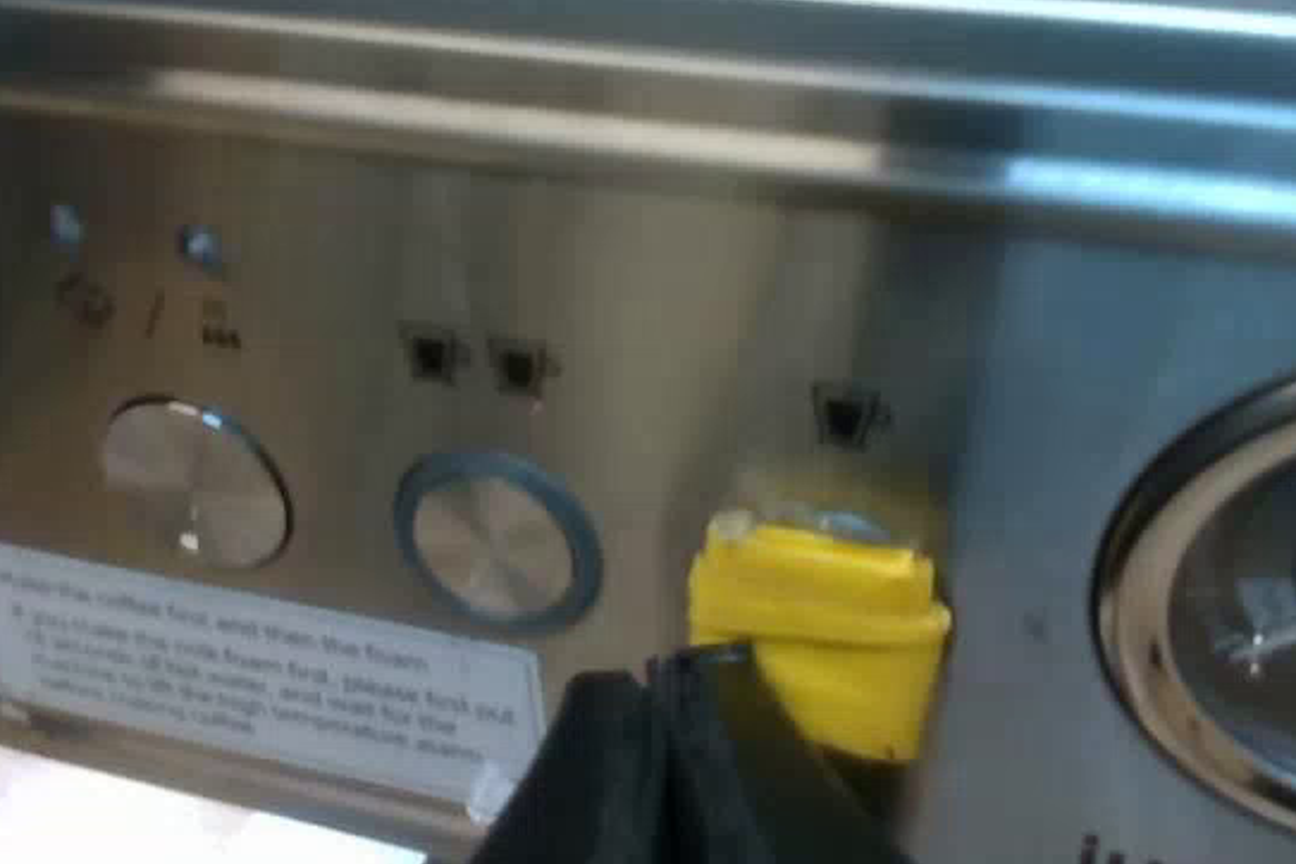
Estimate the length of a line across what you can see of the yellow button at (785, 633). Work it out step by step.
Actual size ≈ 2.2 cm
Edge pixels: (688, 613), (938, 665)
Size in pixels = √((938 − 688)² + (665 − 613)²) = 255 px
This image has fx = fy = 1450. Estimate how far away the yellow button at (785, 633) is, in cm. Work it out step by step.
Depth = focal length × actual size / size in pixels = 1450 × 2.2 / 255 = 12.5 cm
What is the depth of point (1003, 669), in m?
0.127
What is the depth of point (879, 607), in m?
0.124
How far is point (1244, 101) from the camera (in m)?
0.100
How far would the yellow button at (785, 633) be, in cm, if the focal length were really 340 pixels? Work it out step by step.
Depth = focal length × actual size / size in pixels = 340 × 2.2 / 255 = 2.9 cm
